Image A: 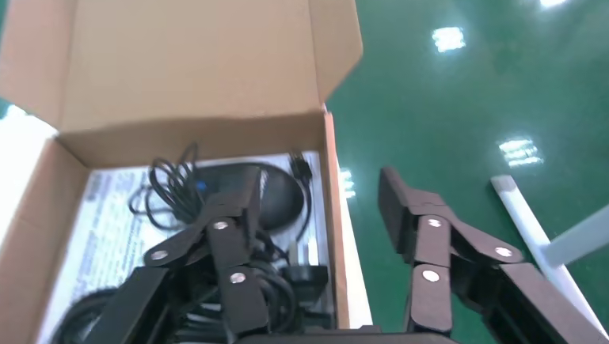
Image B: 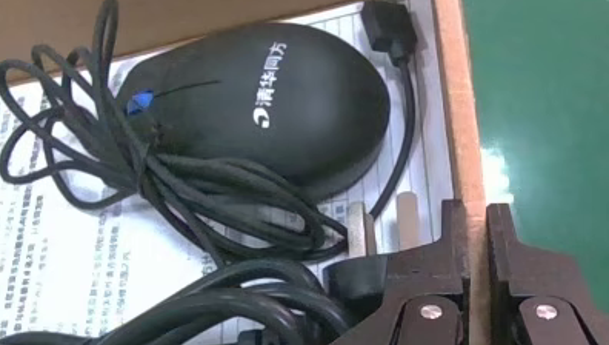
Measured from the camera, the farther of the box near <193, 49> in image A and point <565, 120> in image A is point <565, 120> in image A.
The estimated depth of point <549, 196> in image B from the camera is 0.952 m.
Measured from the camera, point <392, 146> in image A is 1.151 m away.
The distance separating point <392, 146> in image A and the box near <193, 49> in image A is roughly 0.939 m.
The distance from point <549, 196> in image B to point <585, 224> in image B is 0.067 m.
